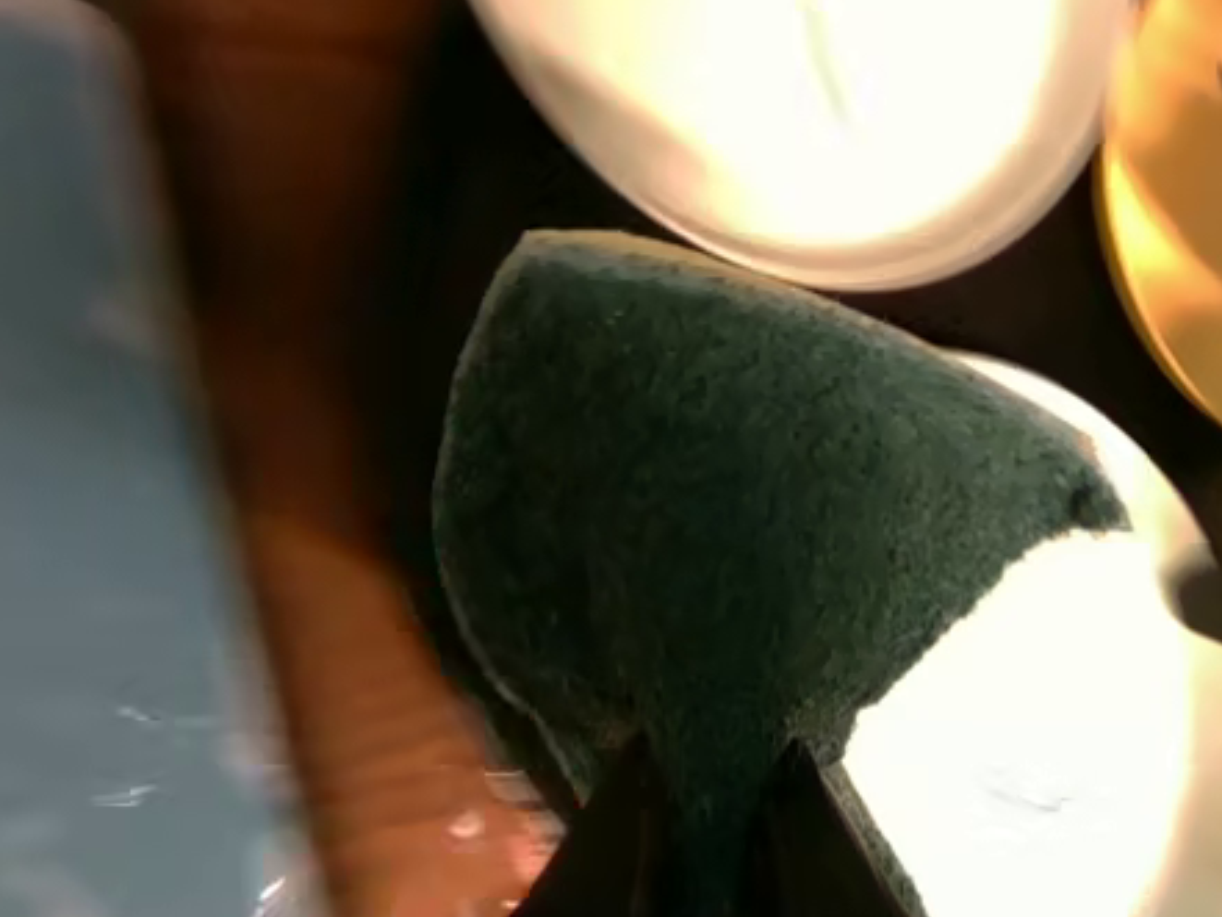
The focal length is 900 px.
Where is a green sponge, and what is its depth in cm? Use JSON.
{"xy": [746, 491], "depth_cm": 8.5}
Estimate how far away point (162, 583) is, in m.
0.19
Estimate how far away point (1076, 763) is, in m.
0.24
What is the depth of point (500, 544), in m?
0.09
